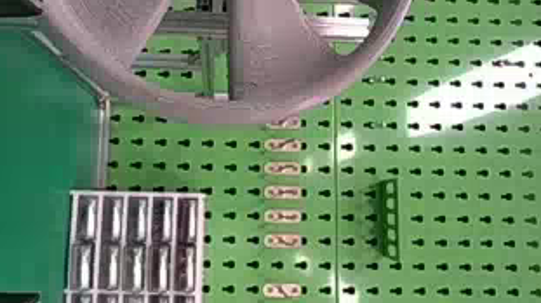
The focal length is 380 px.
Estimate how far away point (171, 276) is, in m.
0.604
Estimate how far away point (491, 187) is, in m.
0.794
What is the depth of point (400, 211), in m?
0.715
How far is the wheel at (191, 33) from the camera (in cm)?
24.6
